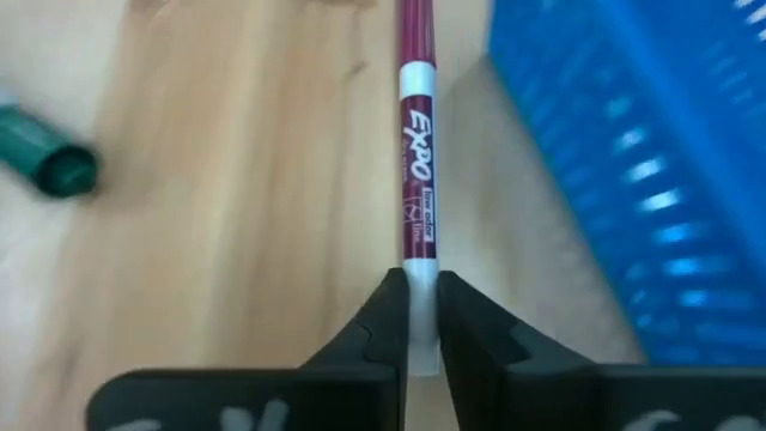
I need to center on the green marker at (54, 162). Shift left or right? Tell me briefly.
My answer: left.
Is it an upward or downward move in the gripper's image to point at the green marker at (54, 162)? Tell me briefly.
The answer is up.
